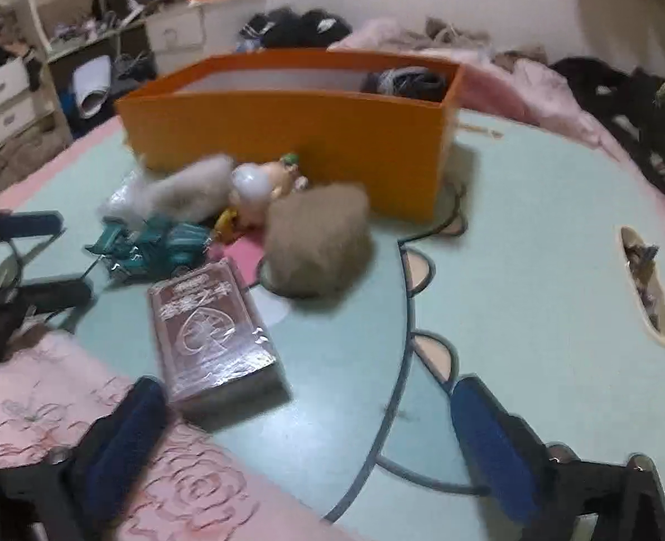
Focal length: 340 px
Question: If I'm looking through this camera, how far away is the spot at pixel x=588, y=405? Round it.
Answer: About 10 centimeters

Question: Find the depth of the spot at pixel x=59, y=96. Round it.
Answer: About 122 centimeters

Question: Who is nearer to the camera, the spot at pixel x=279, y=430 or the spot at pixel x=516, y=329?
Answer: The spot at pixel x=279, y=430

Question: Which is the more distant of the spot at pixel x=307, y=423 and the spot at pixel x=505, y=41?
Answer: The spot at pixel x=505, y=41

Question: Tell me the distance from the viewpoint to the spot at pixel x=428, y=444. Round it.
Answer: About 10 centimeters

